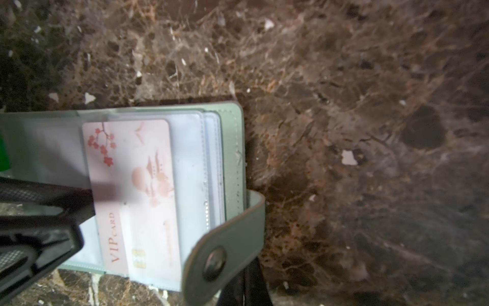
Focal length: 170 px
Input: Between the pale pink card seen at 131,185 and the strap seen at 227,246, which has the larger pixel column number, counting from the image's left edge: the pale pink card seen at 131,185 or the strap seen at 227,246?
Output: the strap
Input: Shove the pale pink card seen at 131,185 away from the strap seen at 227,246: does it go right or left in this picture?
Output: left
